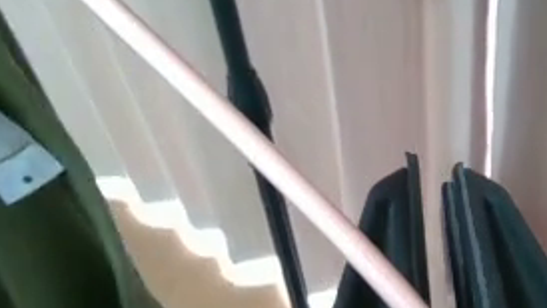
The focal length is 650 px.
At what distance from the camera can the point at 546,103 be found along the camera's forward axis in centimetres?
66.3

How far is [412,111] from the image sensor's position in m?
0.770

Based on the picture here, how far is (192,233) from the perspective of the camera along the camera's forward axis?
1337 mm

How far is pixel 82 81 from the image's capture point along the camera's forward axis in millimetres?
1142

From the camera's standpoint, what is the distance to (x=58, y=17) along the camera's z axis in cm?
105.5

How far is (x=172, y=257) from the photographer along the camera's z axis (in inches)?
56.63

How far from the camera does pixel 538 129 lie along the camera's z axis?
2.265 ft

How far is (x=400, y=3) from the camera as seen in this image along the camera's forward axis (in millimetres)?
675
